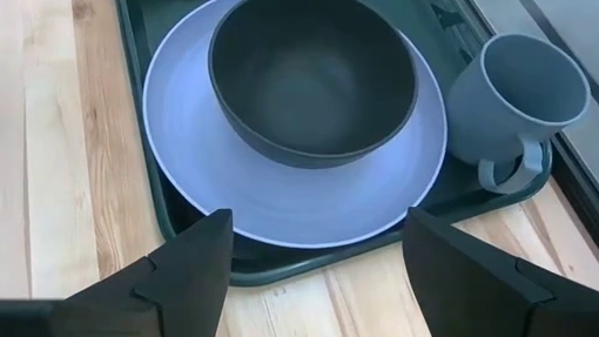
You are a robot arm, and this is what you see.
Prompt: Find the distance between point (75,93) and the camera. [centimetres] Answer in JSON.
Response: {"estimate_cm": 31.7}

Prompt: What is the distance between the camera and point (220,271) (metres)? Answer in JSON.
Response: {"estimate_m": 0.090}

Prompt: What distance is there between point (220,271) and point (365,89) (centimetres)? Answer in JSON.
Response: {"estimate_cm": 25.2}

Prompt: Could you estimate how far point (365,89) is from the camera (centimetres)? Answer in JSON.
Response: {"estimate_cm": 31.4}

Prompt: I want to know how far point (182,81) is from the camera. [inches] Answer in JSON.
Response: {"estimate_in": 12.6}

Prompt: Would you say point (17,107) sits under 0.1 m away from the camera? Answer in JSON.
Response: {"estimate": false}

